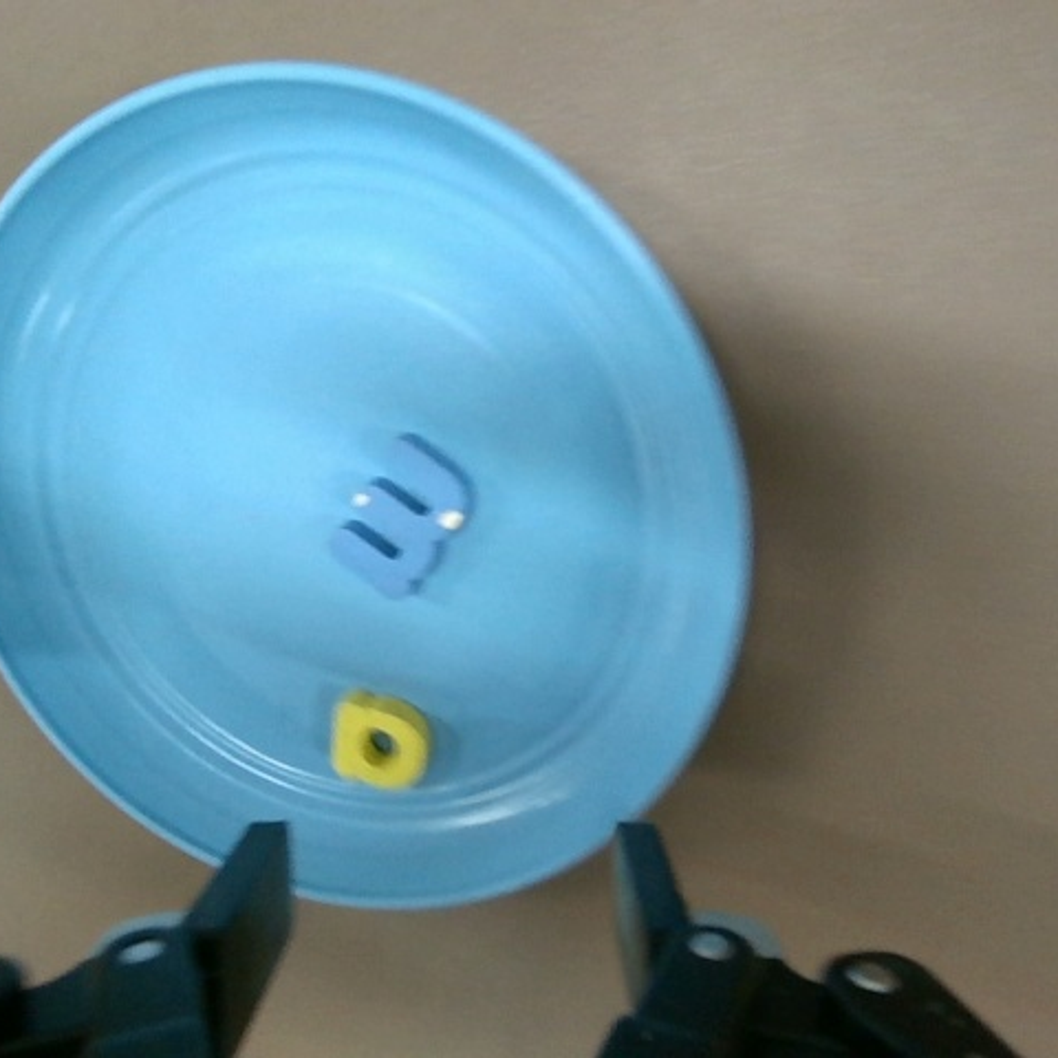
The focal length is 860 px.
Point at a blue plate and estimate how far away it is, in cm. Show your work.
Pixel: (124, 289)
Edge pixels: (26, 171), (654, 800)
Size in pixels = √((654 − 26)² + (800 − 171)²) = 889 px
Real size ≈ 19.2 cm
Distance from the camera = focal length × real size / size in pixels = 860 × 19.2 / 889 = 18.6 cm
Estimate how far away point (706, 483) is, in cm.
17.4
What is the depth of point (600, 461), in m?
0.188
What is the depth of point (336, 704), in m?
0.225
